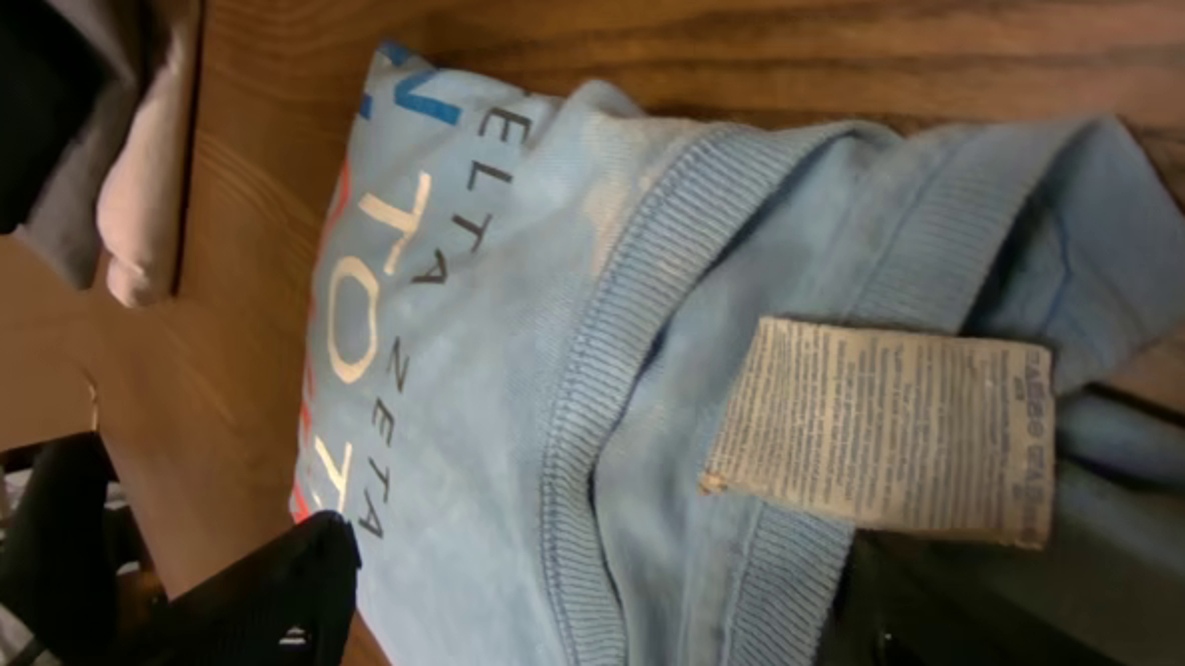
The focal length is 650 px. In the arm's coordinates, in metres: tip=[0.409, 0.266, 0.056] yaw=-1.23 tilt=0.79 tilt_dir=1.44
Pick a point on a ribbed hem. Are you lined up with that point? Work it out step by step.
Ribbed hem: at (716, 183)
Spot straight below the gripper: (690, 498)
Offset right in the image ~ -0.001 m
Offset up in the image ~ 0.056 m
Image right, in the arm's axes = (cos(yaw), sin(yaw)) = (cos(-1.23), sin(-1.23)) = (0.334, -0.942)
Image up, in the arm's axes = (-sin(yaw), cos(yaw)) = (0.942, 0.334)
Move = offset right * image right + offset up * image up = -0.001 * (0.334, -0.942) + 0.056 * (0.942, 0.334) = (0.052, 0.020) m
Target = tip + move = (0.409, 0.266) + (0.052, 0.020) = (0.461, 0.286) m
Distance to move = sqrt(0.052**2 + 0.020**2) = 0.056 m
Lined up (within 0.02 m)? 0.056 >= 0.02, so no
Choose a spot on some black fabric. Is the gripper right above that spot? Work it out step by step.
Black fabric: at (28, 65)
Spot straight below the gripper: (690, 498)
Offset right in the image ~ -0.423 m
Offset up in the image ~ 0.142 m
Image right, in the arm's axes = (cos(yaw), sin(yaw)) = (cos(-1.23), sin(-1.23)) = (0.334, -0.942)
Image up, in the arm's axes = (-sin(yaw), cos(yaw)) = (0.942, 0.334)
Move = offset right * image right + offset up * image up = -0.423 * (0.334, -0.942) + 0.142 * (0.942, 0.334) = (-0.008, 0.446) m
Target = tip + move = (0.409, 0.266) + (-0.008, 0.446) = (0.401, 0.712) m
Distance to move = sqrt((-0.008)**2 + 0.446**2) = 0.446 m
Lined up (within 0.02 m)? 0.446 >= 0.02, so no
